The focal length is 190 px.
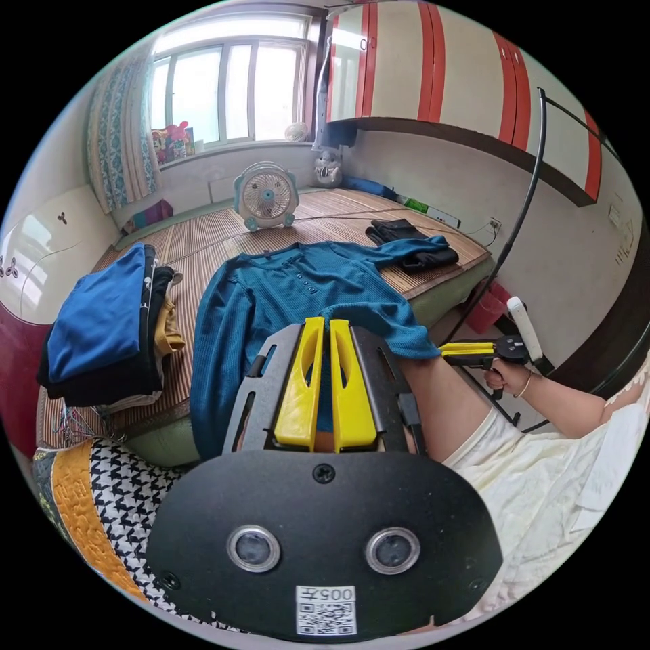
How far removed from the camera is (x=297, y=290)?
54.2 cm

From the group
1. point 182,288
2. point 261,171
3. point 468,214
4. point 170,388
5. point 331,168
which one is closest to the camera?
point 170,388

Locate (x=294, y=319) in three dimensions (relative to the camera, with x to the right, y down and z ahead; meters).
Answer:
(-0.080, -0.023, 0.466)

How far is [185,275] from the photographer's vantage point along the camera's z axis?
0.585 m

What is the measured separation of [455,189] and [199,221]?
75.73 inches

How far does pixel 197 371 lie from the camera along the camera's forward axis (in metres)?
0.345

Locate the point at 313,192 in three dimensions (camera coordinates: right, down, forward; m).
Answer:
(-0.121, -1.210, 1.446)

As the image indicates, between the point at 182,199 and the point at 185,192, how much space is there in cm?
6.6

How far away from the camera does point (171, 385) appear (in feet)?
1.110

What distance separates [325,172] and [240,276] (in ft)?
5.566

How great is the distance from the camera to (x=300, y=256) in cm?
63.3

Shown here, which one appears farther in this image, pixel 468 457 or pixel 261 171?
pixel 261 171

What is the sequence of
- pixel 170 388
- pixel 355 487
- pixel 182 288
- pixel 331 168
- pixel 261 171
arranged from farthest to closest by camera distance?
pixel 331 168 > pixel 261 171 > pixel 182 288 > pixel 170 388 > pixel 355 487

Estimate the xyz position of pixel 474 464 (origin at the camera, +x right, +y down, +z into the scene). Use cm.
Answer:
(26.5, 24.3, 22.3)

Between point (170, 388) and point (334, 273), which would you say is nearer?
point (170, 388)

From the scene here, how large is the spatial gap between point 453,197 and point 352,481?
1.824 m

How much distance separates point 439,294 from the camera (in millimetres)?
624

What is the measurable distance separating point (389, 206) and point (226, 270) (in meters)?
1.298

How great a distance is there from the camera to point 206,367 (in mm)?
365

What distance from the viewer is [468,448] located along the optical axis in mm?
246

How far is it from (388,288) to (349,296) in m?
0.127

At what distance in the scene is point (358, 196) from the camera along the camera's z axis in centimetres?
139.5

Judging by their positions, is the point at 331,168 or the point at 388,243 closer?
the point at 388,243
